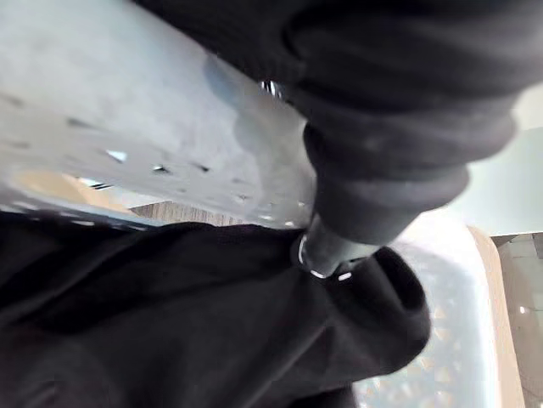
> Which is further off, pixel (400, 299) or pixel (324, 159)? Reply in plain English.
Pixel (400, 299), by depth.
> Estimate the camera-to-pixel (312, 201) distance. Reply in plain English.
Estimated at 9.3 cm.
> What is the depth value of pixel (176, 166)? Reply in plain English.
About 7.6 cm from the camera.
